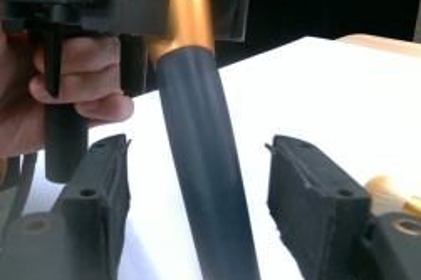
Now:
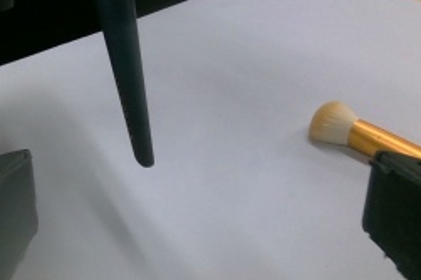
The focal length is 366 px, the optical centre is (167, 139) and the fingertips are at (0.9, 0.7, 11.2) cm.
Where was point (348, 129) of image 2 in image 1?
[401, 206]
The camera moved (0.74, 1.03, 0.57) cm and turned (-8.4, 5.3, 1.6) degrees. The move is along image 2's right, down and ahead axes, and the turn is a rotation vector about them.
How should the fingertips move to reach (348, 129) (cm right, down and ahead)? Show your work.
In image 1: (401, 206)
Lens distortion: small
Without the rotation = (401, 206) rotated by (8.4, -5.3, -1.6) degrees = (354, 144)
Shift in y = 144 − 129 = 15 px
Pixels from centre = 144 − 139 = 5 px
Depth = (focal length × move down − pixels from centre × move ahead) ÷ shift = (366 × 1.03 − 5 × 0.57) ÷ 15 = (376.98 − 2.85) ÷ 15 = 374.13 ÷ 15 = 24.9 cm
Right of the camera = (x − centre x) × depth ÷ focal length = (348 − 167) × 24.9 ÷ 366 = 12.3 cm
Down from the camera = (y − centre y) × depth ÷ focal length = (129 − 139) × 24.9 ÷ 366 = -0.7 cm
Offset = (right, down, depth) − fingertips = (12.3, -0.7, 24.9) − (0.9, 0.7, 11.2) = (11.4, -1.4, 13.7) cm
Between the fingers? no
